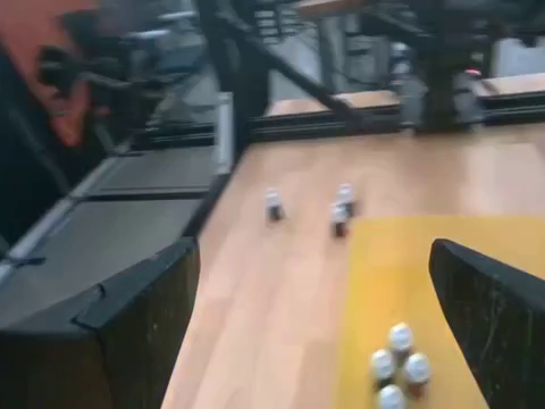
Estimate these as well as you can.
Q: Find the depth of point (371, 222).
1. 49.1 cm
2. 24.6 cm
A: 1
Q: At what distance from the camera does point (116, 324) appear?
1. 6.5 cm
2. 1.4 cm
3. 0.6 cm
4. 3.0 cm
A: 1
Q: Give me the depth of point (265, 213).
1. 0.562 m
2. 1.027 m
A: 1
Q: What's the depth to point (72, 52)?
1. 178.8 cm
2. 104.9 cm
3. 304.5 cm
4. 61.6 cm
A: 4
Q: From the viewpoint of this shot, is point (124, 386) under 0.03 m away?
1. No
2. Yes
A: 1
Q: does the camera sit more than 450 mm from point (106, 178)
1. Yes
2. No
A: 1
